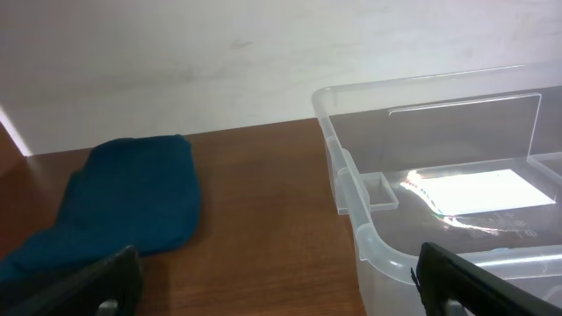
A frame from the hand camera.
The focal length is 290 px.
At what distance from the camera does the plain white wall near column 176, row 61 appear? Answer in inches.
Around 22 in.
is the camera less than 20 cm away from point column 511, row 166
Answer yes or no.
no
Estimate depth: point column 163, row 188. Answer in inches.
Roughly 15 in.
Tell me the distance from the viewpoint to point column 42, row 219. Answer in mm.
425 mm, roughly.
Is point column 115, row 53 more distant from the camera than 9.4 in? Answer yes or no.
yes
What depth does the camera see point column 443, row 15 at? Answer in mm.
Its depth is about 541 mm.
